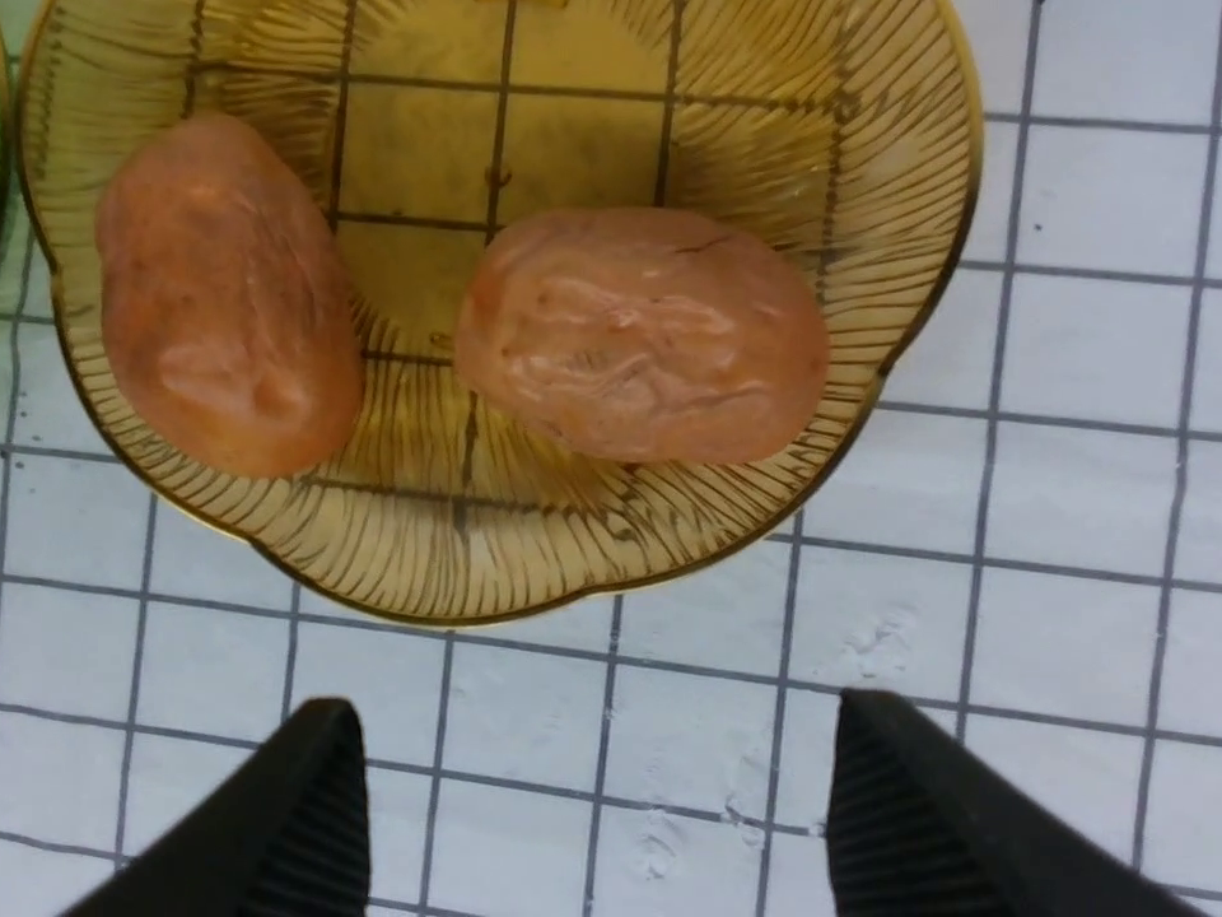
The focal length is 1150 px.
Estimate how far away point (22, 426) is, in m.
0.359
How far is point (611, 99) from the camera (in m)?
0.329
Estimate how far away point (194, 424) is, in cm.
29.2
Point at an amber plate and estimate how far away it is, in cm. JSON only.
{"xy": [460, 112], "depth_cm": 33.5}
